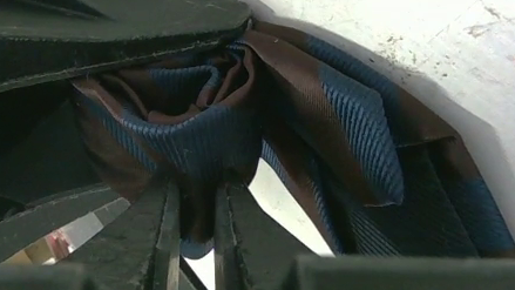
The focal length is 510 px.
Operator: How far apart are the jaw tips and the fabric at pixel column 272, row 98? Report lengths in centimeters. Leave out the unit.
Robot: 3.3
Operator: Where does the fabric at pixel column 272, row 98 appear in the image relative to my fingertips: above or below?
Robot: above
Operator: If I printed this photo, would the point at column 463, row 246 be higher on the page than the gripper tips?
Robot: no
